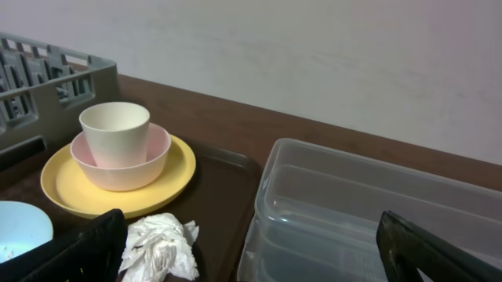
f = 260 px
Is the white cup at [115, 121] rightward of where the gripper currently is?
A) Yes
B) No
B
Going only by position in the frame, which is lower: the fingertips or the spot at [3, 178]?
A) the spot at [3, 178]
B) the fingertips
B
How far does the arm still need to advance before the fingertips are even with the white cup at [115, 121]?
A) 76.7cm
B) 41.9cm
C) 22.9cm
C
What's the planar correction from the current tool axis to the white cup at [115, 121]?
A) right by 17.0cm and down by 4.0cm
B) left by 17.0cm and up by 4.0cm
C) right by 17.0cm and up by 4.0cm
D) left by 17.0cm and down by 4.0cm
D
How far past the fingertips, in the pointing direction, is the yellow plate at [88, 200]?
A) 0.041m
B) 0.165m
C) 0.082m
B
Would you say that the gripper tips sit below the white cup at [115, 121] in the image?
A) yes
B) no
A
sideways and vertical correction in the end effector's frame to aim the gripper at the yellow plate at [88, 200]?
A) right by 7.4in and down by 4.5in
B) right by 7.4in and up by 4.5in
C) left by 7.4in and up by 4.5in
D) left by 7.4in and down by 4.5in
D
